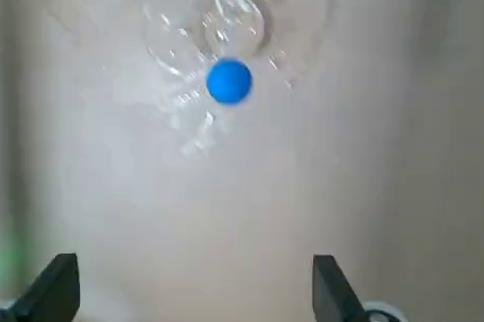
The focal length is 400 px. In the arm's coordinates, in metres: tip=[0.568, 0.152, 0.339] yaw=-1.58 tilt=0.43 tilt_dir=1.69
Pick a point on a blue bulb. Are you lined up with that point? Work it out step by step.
Blue bulb: pixel (229, 82)
Spot straight below the gripper: (333, 121)
Offset right in the picture ≈ -0.046 m
Offset up in the picture ≈ 0.059 m
Picture right, in the arm's axes = (cos(yaw), sin(yaw)) = (cos(-1.58), sin(-1.58)) = (-0.009, -1.000)
Picture up, in the arm's axes = (-sin(yaw), cos(yaw)) = (1.000, -0.009)
Move = offset right × picture right + offset up × picture up = -0.046 × (-0.009, -1.000) + 0.059 × (1.000, -0.009) = (0.059, 0.045) m
Target = tip + move = (0.568, 0.152) + (0.059, 0.045) = (0.627, 0.197) m
Distance to move = √(0.059² + 0.045²) = 0.074 m
Lined up (within 0.02 m)? 0.074 ≥ 0.02, so no
